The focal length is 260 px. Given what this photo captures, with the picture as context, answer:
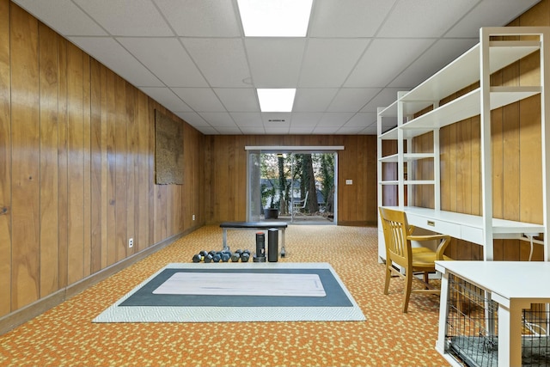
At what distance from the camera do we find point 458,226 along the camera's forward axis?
208 cm

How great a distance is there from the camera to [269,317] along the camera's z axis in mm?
2098

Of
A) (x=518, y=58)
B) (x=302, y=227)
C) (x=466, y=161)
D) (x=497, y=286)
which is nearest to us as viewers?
(x=497, y=286)

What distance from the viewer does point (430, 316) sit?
2146mm

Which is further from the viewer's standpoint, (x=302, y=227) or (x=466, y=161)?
(x=302, y=227)

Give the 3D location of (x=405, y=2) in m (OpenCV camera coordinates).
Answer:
(0.95, -1.32, 1.92)

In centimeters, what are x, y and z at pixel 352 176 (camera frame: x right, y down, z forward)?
(210, -19, 712)

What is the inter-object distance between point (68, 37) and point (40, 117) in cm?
81

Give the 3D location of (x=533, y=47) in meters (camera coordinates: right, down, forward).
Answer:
(1.77, -0.93, 1.81)

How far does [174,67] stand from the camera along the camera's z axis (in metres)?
2.98

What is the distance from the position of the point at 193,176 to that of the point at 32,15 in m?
4.35

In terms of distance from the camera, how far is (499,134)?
229cm

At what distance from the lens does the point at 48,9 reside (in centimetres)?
200

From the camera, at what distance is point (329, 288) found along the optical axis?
2.68 meters

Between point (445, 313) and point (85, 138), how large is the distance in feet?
11.1

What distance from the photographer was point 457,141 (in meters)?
2.95

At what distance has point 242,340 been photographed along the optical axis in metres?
1.80

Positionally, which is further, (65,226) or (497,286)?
(65,226)

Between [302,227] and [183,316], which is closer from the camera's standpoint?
[183,316]

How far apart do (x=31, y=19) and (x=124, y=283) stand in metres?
2.51

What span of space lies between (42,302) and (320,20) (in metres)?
3.24

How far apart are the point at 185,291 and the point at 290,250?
2.07 m

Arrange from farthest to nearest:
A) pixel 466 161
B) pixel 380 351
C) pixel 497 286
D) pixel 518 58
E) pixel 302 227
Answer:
pixel 302 227, pixel 466 161, pixel 518 58, pixel 380 351, pixel 497 286
